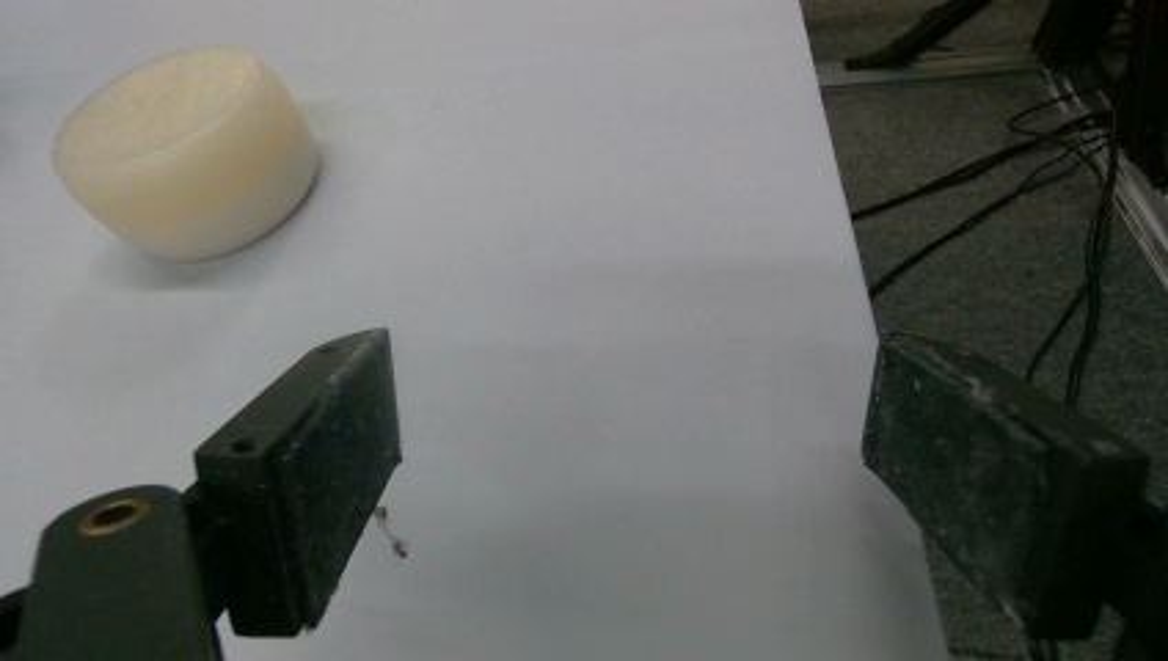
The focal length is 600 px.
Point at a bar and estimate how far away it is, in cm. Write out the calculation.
Pixel: (185, 152)
Endpoints: (91, 216), (289, 97)
Span in the image = √((289 - 91)² + (216 - 97)²) = 231 px
Actual span ≈ 6.3 cm
Distance = focal length · actual span / span in the image = 600 · 6.3 / 231 = 16.4 cm
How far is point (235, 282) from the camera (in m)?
0.174
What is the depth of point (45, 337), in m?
0.176
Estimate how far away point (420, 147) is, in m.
0.195
